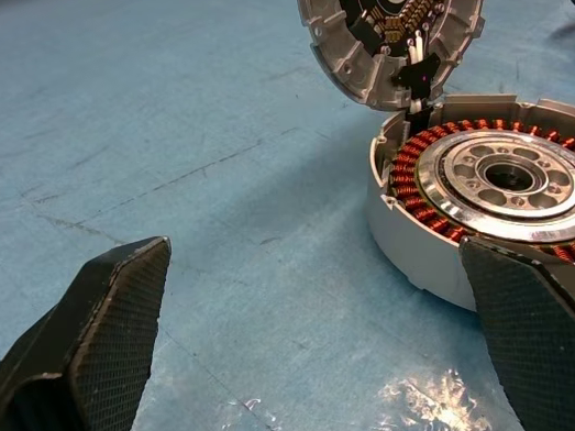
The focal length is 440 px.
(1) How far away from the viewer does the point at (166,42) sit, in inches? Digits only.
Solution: 12.2
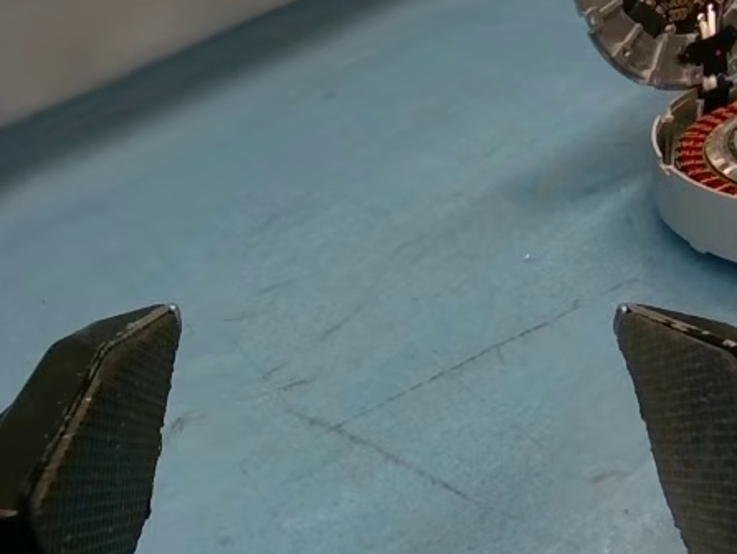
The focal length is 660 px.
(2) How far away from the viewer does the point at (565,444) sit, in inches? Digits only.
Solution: 7.7
